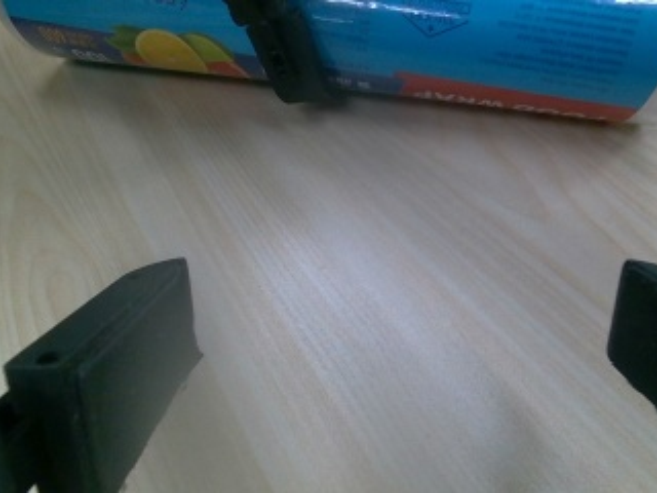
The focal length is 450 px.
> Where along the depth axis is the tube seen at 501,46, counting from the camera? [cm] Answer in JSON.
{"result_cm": 16.5}
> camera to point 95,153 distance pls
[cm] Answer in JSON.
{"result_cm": 21.5}
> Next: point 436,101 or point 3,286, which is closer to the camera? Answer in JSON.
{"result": "point 3,286"}
